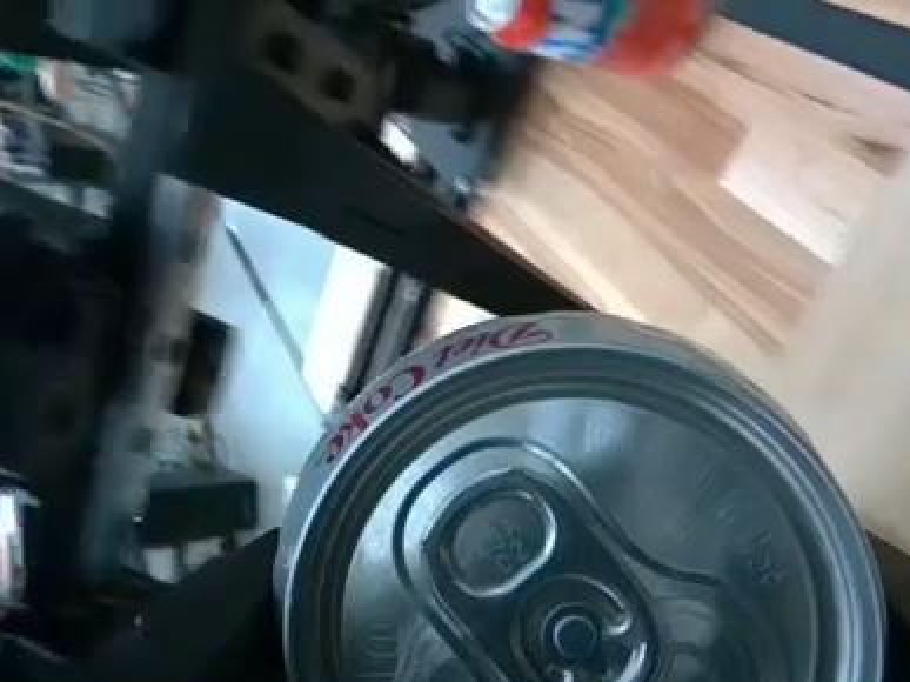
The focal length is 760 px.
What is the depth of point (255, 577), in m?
0.085
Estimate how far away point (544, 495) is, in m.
0.073
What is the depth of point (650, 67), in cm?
42.8
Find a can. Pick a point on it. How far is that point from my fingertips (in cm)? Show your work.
Where the fingertips would meet: at (489, 562), depth ≈ 11.0 cm
Can: at (579, 586), depth ≈ 7.2 cm
Ahead = object depth − fingertip depth = 7.2 − 11.0 = -3.8 cm
Right of the fingertips ≈ 0.5 cm
Down from the fingertips ≈ -0.4 cm
Distance = √(ahead² + right² + down²) = √((-3.8)² + 0.5² + (-0.4)²) = 3.9 cm
